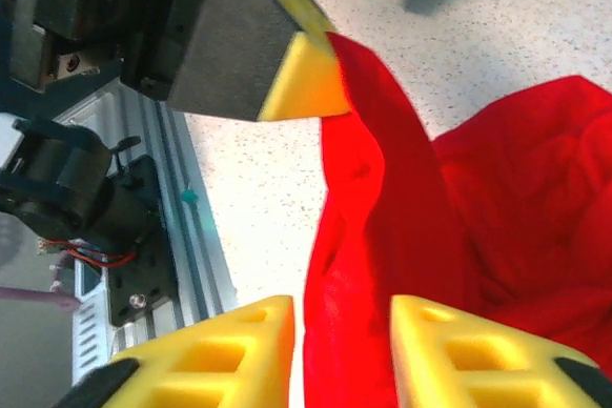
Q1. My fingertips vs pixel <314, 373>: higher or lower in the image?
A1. higher

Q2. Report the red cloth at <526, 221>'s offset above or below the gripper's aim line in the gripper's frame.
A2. 8.6 cm down

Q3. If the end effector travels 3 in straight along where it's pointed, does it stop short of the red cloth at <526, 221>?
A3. yes

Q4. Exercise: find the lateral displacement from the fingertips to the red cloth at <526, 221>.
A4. 12.6 cm right

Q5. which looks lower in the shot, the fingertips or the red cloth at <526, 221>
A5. the fingertips

